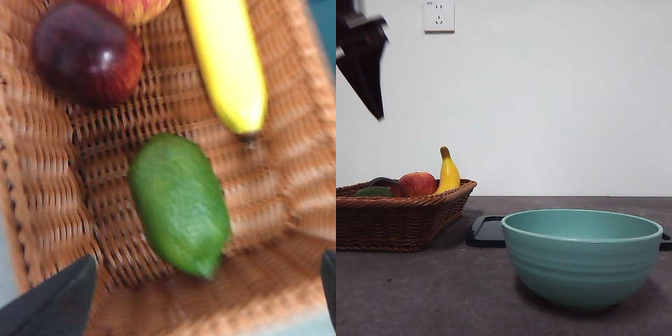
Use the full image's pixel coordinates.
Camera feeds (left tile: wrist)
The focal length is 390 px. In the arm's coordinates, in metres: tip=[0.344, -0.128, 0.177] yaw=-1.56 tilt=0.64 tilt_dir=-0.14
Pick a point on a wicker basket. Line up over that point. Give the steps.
Wicker basket: pixel (14, 179)
Going straight down, the gripper lands at: (193, 271)
Error right in the image ~ -0.094 m
Error up in the image ~ 0.047 m
Image right, in the arm's axes = (cos(yaw), sin(yaw)) = (cos(-1.56), sin(-1.56)) = (0.011, -1.000)
Image up, in the arm's axes = (-sin(yaw), cos(yaw)) = (1.000, 0.011)
Move = error right * image right + error up * image up = -0.094 * (0.011, -1.000) + 0.047 * (1.000, 0.011) = (0.046, 0.095) m
Target = tip + move = (0.344, -0.128) + (0.046, 0.095) = (0.390, -0.033) m
Length of the move = sqrt(0.046**2 + 0.095**2) = 0.106 m
Already lined up (within 0.02 m)? 0.106 >= 0.02, so no
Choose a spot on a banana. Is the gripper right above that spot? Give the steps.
Banana: pixel (221, 47)
Going straight down, the gripper lands at: (193, 271)
Error right in the image ~ 0.017 m
Error up in the image ~ 0.139 m
Image right, in the arm's axes = (cos(yaw), sin(yaw)) = (cos(-1.56), sin(-1.56)) = (0.011, -1.000)
Image up, in the arm's axes = (-sin(yaw), cos(yaw)) = (1.000, 0.011)
Move = error right * image right + error up * image up = 0.017 * (0.011, -1.000) + 0.139 * (1.000, 0.011) = (0.139, -0.015) m
Target = tip + move = (0.344, -0.128) + (0.139, -0.015) = (0.483, -0.143) m
Length of the move = sqrt(0.139**2 + (-0.015)**2) = 0.140 m
Lined up (within 0.02 m)? 0.140 >= 0.02, so no
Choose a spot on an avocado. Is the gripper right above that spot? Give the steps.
Avocado: pixel (179, 206)
Going straight down, the gripper lands at: (193, 271)
Error right in the image ~ -0.009 m
Error up in the image ~ 0.034 m
Image right, in the arm's axes = (cos(yaw), sin(yaw)) = (cos(-1.56), sin(-1.56)) = (0.011, -1.000)
Image up, in the arm's axes = (-sin(yaw), cos(yaw)) = (1.000, 0.011)
Move = error right * image right + error up * image up = -0.009 * (0.011, -1.000) + 0.034 * (1.000, 0.011) = (0.034, 0.009) m
Target = tip + move = (0.344, -0.128) + (0.034, 0.009) = (0.378, -0.119) m
Length of the move = sqrt(0.034**2 + 0.009**2) = 0.035 m
Lined up (within 0.02 m)? 0.035 >= 0.02, so no
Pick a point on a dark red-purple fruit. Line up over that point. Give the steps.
Dark red-purple fruit: pixel (86, 52)
Going straight down, the gripper lands at: (193, 271)
Error right in the image ~ -0.061 m
Error up in the image ~ 0.118 m
Image right, in the arm's axes = (cos(yaw), sin(yaw)) = (cos(-1.56), sin(-1.56)) = (0.011, -1.000)
Image up, in the arm's axes = (-sin(yaw), cos(yaw)) = (1.000, 0.011)
Move = error right * image right + error up * image up = -0.061 * (0.011, -1.000) + 0.118 * (1.000, 0.011) = (0.117, 0.062) m
Target = tip + move = (0.344, -0.128) + (0.117, 0.062) = (0.461, -0.066) m
Length of the move = sqrt(0.117**2 + 0.062**2) = 0.132 m
Already lined up (within 0.02 m)? 0.132 >= 0.02, so no
